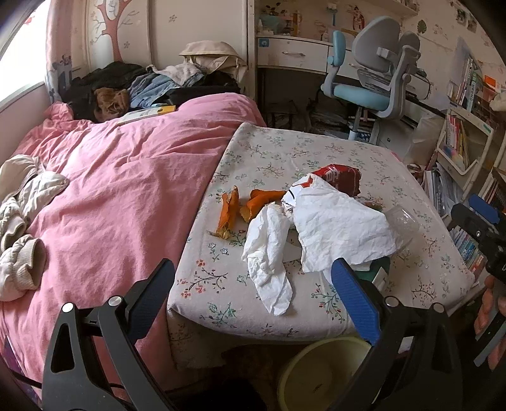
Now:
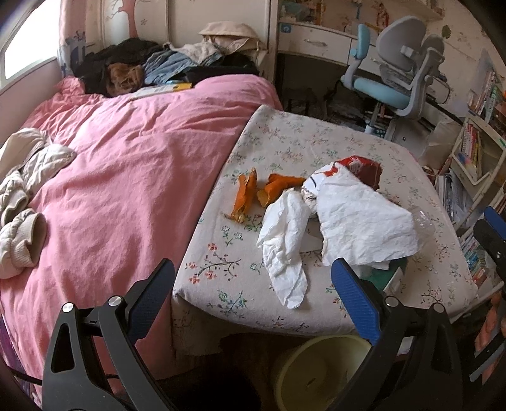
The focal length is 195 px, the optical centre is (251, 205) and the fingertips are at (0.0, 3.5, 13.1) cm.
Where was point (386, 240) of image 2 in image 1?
[362, 243]
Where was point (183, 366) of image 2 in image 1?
[186, 379]
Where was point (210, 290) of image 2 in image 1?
[201, 303]
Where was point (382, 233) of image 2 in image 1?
[357, 236]
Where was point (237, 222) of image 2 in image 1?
[223, 239]
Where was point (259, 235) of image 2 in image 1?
[244, 249]
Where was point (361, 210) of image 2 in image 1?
[334, 216]
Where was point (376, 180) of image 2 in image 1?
[355, 185]
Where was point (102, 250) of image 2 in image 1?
[100, 272]
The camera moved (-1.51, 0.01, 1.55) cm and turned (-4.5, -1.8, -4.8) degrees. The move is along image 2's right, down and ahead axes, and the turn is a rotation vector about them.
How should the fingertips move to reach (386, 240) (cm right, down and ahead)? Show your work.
Match in image 1: (362, 243)
Lens distortion: too large to triangulate
Depth ≈ 14.0 cm
Right of the camera ≈ 11.9 cm
Down from the camera ≈ 3.1 cm
From the fingertips = (right, down, depth) - fingertips = (11.9, 3.1, 14.0) - (0.0, 3.5, 13.1) = (11.9, -0.4, 0.9) cm
If I closed now, would that point be between the fingertips? no
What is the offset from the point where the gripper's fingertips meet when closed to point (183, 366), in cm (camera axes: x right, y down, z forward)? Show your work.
Match in image 1: (186, 379)
Lens distortion: too large to triangulate
Depth ≈ 21.3 cm
Right of the camera ≈ -10.7 cm
Down from the camera ≈ 25.1 cm
From the fingertips = (right, down, depth) - fingertips = (-10.7, 25.1, 21.3) - (0.0, 3.5, 13.1) = (-10.7, 21.6, 8.2) cm
If I closed now, would that point be between the fingertips? no
